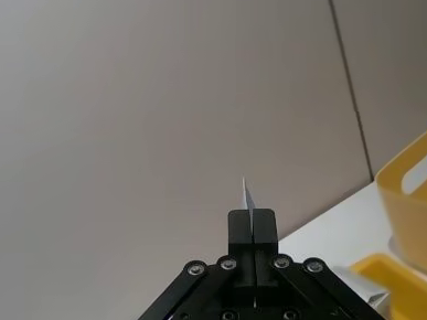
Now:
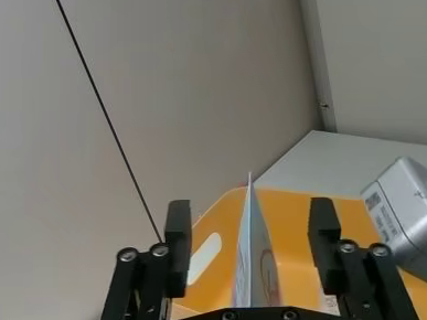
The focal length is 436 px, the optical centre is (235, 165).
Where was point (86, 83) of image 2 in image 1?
[328, 1]
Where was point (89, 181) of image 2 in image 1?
[318, 94]
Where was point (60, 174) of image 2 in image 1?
[296, 84]
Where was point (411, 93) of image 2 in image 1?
out of view
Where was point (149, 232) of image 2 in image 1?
[360, 153]
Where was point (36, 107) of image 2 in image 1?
[287, 20]
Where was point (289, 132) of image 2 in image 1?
out of view
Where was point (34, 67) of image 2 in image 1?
out of view
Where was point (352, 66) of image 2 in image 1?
out of view
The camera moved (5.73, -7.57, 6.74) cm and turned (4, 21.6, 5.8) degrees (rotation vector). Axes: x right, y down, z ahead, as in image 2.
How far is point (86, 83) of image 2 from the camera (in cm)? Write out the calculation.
Match in image 1: (328, 1)
Lens distortion: small
Without the rotation = (328, 1) rotated by (-4, -21.6, -5.8) degrees = (146, 35)
Parallax in x = 146 − 86 = 60 px
Pixels from centre = 146 − 235 = -89 px
Depth = (focal length × move right − pixels from centre × move ahead) / parallax = (436 × 5.73 − (-89) × 6.74) / 60 = (2498.28 − (-599.86)) / 60 = 3098.14 / 60 = 51.6 cm
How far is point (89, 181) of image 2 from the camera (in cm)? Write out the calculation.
Match in image 1: (318, 94)
Lens distortion: small
Without the rotation = (318, 94) rotated by (-4, -21.6, -5.8) degrees = (146, 126)
Parallax in x = 146 − 89 = 57 px
Pixels from centre = 146 − 235 = -89 px
Depth = (focal length × move right − pixels from centre × move ahead) / parallax = (436 × 5.73 − (-89) × 6.74) / 57 = (2498.28 − (-599.86)) / 57 = 3098.14 / 57 = 54.4 cm
